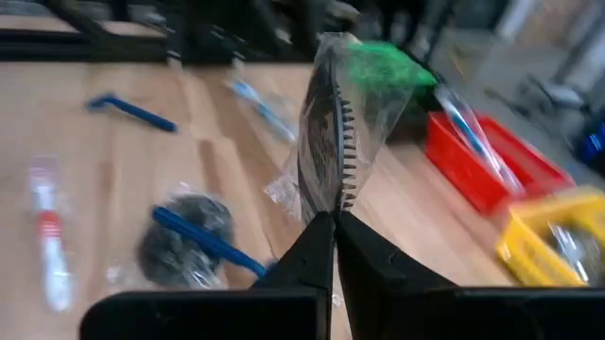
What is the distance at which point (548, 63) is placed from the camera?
421.5 centimetres

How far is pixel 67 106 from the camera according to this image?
382 millimetres

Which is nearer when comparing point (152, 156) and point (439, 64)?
point (152, 156)

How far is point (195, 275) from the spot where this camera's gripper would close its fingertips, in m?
0.18

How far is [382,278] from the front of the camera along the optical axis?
61 mm

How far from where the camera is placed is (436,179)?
410 mm

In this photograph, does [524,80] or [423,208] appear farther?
[524,80]

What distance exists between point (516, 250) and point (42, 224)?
437 mm

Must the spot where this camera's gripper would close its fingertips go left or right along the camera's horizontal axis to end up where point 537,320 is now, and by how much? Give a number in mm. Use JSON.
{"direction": "right", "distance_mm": 17}

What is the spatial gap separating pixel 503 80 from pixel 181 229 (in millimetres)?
4035

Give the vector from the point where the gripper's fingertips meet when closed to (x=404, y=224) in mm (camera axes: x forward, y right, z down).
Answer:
(230, 96, 42)

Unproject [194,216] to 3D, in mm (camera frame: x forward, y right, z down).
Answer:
(274, -103, 42)

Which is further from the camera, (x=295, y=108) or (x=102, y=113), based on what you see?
(x=295, y=108)

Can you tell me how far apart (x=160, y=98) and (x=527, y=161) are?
517mm

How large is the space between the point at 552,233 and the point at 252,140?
1.217 ft

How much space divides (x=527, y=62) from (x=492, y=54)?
19.57 inches

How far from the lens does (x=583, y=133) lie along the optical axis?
2469mm

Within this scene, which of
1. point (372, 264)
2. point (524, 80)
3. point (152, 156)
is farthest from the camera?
point (524, 80)

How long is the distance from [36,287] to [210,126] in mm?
246

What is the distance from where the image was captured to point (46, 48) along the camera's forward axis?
1.471 ft

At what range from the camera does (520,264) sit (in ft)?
0.98

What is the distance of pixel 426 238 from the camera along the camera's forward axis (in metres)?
0.33

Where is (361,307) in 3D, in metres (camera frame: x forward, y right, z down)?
(0.072, 0.013, 0.033)

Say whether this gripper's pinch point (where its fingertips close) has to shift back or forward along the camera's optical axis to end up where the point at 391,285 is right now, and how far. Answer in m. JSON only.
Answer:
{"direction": "back", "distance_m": 0.051}

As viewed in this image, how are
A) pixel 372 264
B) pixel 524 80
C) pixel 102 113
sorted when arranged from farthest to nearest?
pixel 524 80 > pixel 102 113 > pixel 372 264

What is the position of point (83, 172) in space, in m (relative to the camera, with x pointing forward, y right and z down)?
(0.309, -0.230, 0.003)

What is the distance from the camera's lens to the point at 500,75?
11.635 feet
